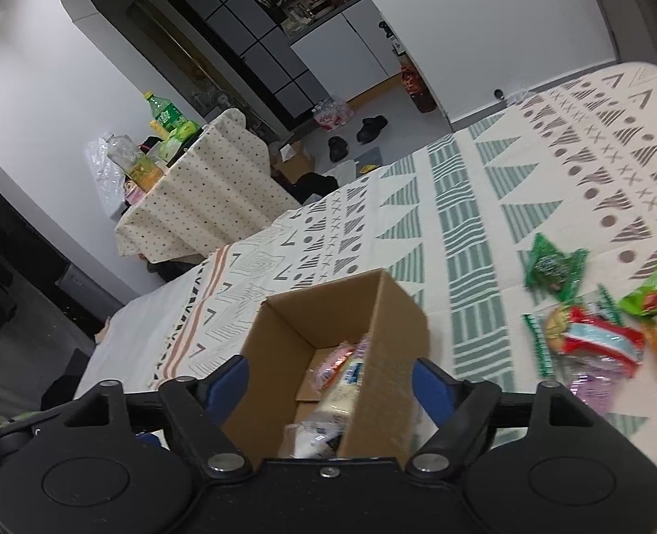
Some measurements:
Of pixel column 211, row 510 and the purple wrapper seen at column 593, row 389, the more remote from the camera is the purple wrapper seen at column 593, row 389.
Of pixel column 209, row 65 and pixel column 377, row 397, the one in front from the camera's view is pixel column 377, row 397.
The green candy packet seen at column 553, row 267 sits 0.255m from the camera.
Measured point to point, the green candy packet seen at column 553, row 267 and the purple wrapper seen at column 593, row 389 are 0.116m apart.
Pixel column 492, row 320 is at a depth of 0.292m.
Relative to the camera, pixel column 303, row 393 sits at a depth of 0.363m.
